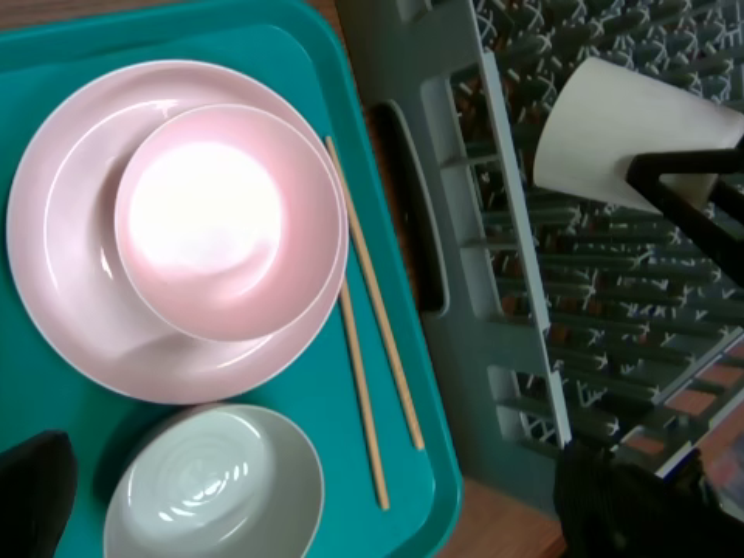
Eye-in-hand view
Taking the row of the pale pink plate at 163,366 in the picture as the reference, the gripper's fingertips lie below it.
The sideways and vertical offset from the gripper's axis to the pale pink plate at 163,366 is 3 in left and 4 in down.
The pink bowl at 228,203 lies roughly 9 in from the fingertips.
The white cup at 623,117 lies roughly 10 in from the fingertips.
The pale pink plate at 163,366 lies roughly 8 in from the fingertips.
